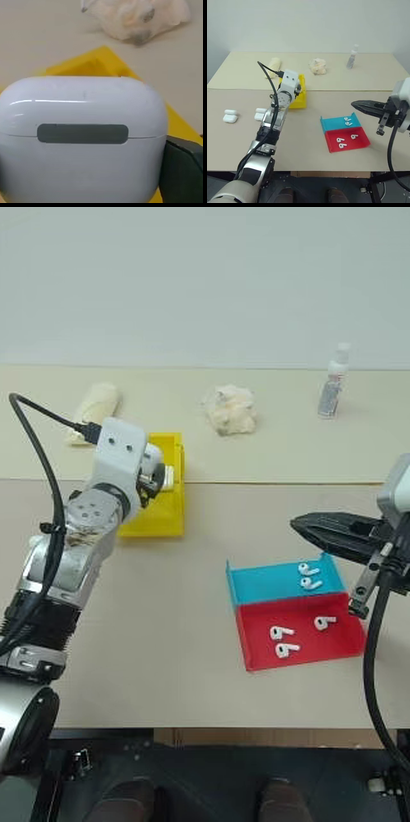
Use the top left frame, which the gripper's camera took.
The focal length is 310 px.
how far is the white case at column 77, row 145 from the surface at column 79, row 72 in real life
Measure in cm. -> 12.3cm
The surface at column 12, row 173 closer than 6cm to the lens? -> No
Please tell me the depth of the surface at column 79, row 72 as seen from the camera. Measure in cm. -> 20.2cm
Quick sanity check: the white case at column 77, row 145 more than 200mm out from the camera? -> No
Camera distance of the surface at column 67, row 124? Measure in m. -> 0.083m
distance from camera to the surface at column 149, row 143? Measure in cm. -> 8.7cm
